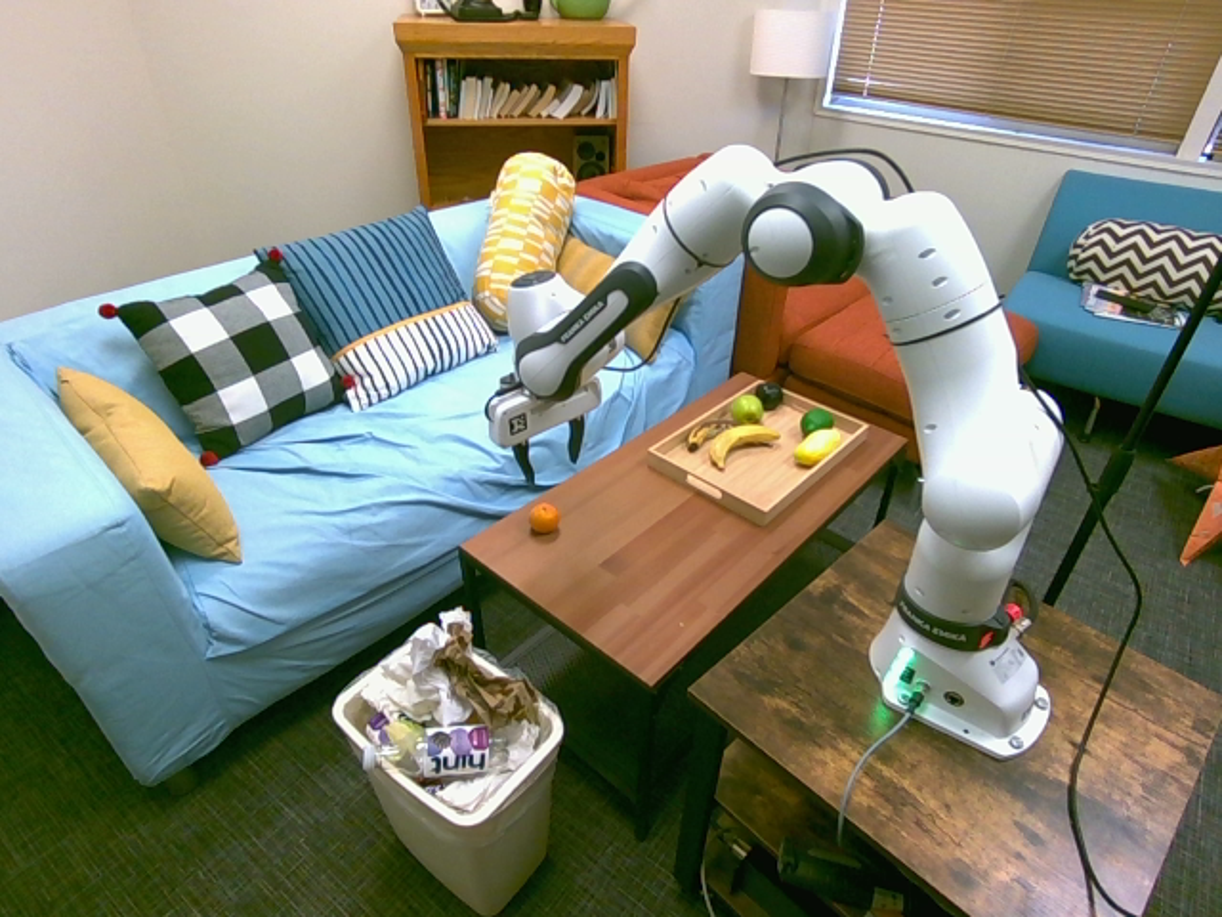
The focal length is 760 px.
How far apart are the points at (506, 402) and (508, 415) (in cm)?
2.1
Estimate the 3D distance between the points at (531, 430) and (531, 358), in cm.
22.1
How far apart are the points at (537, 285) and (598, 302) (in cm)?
17.7
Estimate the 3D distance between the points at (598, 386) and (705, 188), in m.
0.470
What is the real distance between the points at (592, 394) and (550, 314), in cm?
20.0
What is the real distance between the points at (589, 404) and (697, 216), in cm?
47.1
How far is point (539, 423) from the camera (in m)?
1.206
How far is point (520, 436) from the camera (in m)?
1.195
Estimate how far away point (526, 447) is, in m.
1.223
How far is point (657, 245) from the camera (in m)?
0.888
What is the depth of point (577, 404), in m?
1.238
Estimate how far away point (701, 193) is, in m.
0.828
